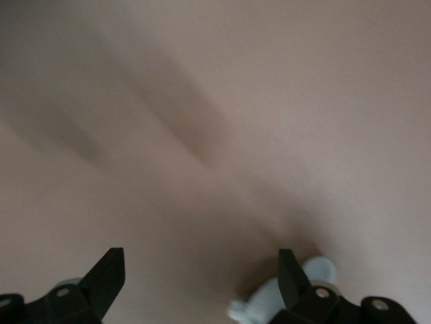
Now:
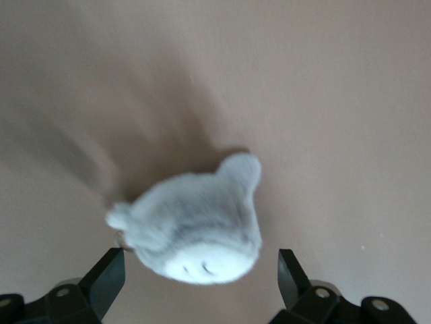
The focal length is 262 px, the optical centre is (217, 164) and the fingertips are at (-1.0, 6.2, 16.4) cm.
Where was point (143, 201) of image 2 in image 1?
[253, 303]
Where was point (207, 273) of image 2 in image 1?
out of view
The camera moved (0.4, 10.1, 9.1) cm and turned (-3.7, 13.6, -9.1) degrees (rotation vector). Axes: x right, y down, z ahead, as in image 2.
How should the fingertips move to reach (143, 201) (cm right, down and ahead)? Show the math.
Match in image 1: (253, 303)
Lens distortion: small
Without the rotation = (253, 303) rotated by (3.7, -13.6, 9.1) degrees = (170, 282)
Disparity in y = 282 - 201 = 81 px
Pixels from centre = 282 - 164 = 118 px
Depth = (focal length · move down - pixels from centre · move ahead) / disparity = (262 · 10.1 - 118 · 9.1) / 81 = (2646.2 - 1073.8) / 81 = 1572.4 / 81 = 19.4 cm
Right of the camera = (x - centre x) · depth / focal length = (143 - 217) · 19.4 / 262 = -5.5 cm
Down from the camera = (y - centre y) · depth / focal length = (201 - 164) · 19.4 / 262 = 2.7 cm
From the fingertips = (right, down, depth) - fingertips = (-5.5, 2.7, 19.4) - (-1.0, 6.2, 16.4) = (-4.5, -3.5, 3.0) cm
Between the fingers? no
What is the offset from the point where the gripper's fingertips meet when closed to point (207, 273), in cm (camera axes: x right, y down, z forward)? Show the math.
Match in image 1: out of view, so can't triangulate
Depth by eye ≈ 19.3 cm
Right of the camera = (x - centre x) · depth / focal length = (207 - 217) · 19.3 / 262 = -0.7 cm
Down from the camera = (y - centre y) · depth / focal length = (273 - 164) · 19.3 / 262 = 8.0 cm
From the fingertips = (right, down, depth) - fingertips = (-0.7, 8.0, 19.3) - (-1.0, 6.2, 16.4) = (0.3, 1.8, 2.9) cm
Between the fingers? no
